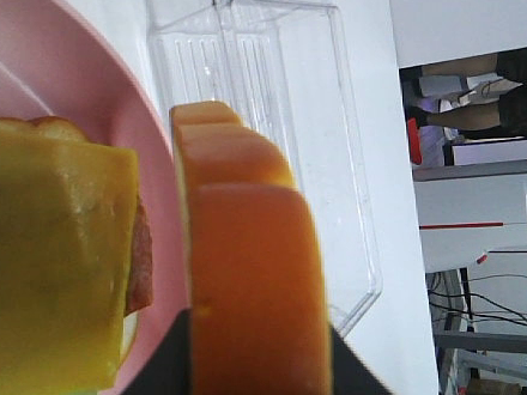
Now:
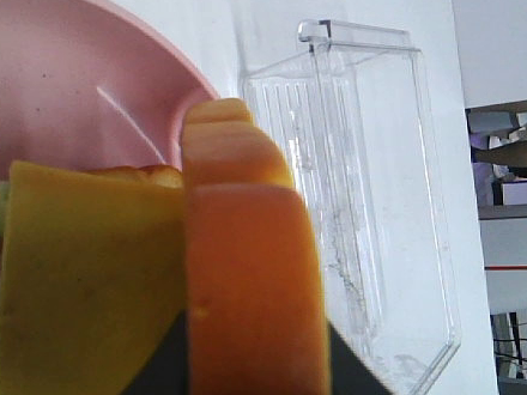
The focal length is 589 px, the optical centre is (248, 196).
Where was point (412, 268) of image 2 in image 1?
[336, 222]
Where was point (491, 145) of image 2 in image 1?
[442, 108]
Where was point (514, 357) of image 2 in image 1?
[464, 311]
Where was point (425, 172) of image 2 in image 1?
[345, 128]
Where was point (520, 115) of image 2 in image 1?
[469, 79]
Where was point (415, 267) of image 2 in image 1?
[338, 221]
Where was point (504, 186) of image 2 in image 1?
[455, 148]
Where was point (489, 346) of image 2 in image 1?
[422, 297]
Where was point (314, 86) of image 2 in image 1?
[219, 40]
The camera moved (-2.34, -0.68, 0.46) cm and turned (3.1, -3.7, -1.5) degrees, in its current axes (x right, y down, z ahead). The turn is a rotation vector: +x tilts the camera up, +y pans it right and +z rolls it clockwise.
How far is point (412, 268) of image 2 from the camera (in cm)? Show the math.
Same point in image 1: (336, 222)
Lens distortion: small
With the camera's turn undone = (336, 222) rotated by (-3.1, 3.7, 1.5) degrees = (375, 257)
Parallax in x = 375 - 412 = -37 px
Pixels from centre = 375 - 248 = 127 px
Depth = (focal length * move right - pixels from centre * move ahead) / parallax = (589 * (-2.34) - 127 * 0.46) / (-37) = (-1378.26 - 58.42) / (-37) = -1436.68 / (-37) = 38.8 cm
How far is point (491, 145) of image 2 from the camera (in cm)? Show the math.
Same point in image 1: (442, 108)
Lens distortion: small
With the camera's turn undone = (442, 108) rotated by (-3.1, 3.7, 1.5) degrees = (486, 144)
Parallax in x = 486 - 491 = -5 px, too small to triangulate
Depth by eye ≈ 353.1 cm
